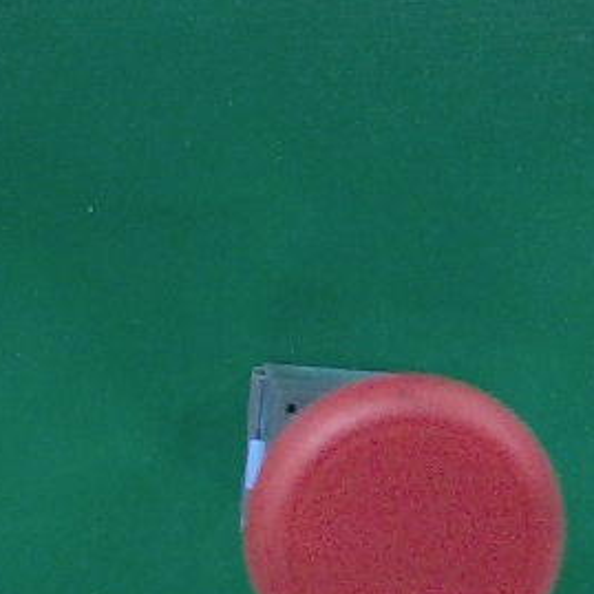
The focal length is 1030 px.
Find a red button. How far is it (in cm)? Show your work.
Pixel: (405, 511)
Edges: (246, 532), (564, 532)
Size in pixels = 564 - 246 = 318 px
True size: about 4.0 cm
Distance = focal length * true size / size in pixels = 1030 * 4.0 / 318 = 13.0 cm
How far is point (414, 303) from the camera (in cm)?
18.9
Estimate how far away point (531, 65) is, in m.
0.186
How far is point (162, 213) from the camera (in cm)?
18.5
